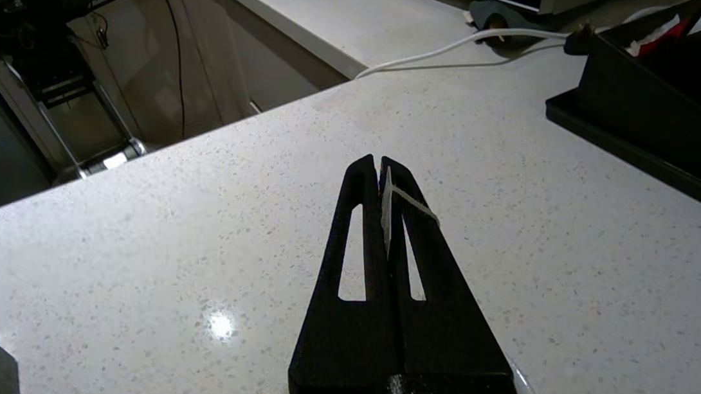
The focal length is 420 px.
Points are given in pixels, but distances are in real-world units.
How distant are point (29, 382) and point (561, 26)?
2.256ft

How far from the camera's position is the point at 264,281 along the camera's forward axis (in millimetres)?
308

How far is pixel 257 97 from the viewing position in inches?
47.62

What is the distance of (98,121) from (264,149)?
1188mm

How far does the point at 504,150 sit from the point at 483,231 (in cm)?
11.0

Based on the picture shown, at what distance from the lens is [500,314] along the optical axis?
27.5 cm

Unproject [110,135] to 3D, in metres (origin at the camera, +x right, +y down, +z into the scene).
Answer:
(-0.818, -0.208, 1.403)

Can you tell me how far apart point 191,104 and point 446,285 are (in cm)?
178.5

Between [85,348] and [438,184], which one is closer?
[85,348]

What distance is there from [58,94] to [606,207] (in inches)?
51.12

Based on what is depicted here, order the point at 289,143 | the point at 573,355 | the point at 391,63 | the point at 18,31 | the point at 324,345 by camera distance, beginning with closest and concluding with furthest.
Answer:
the point at 324,345 → the point at 573,355 → the point at 289,143 → the point at 391,63 → the point at 18,31

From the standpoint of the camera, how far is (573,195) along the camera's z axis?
1.149 ft

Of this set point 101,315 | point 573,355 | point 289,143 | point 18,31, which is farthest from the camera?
point 18,31

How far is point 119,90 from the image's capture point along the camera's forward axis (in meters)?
1.521

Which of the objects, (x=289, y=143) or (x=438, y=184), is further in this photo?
(x=289, y=143)

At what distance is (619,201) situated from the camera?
0.342 meters

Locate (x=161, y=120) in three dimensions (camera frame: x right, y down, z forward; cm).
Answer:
(-76.2, -30.9, 167.1)

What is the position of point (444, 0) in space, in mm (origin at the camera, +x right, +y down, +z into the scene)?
(163, -341, 725)

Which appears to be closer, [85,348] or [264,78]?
[85,348]

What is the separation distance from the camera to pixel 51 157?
1.529 m

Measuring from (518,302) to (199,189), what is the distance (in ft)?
0.943

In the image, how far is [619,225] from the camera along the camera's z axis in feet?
1.059

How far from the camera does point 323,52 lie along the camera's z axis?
2.159ft
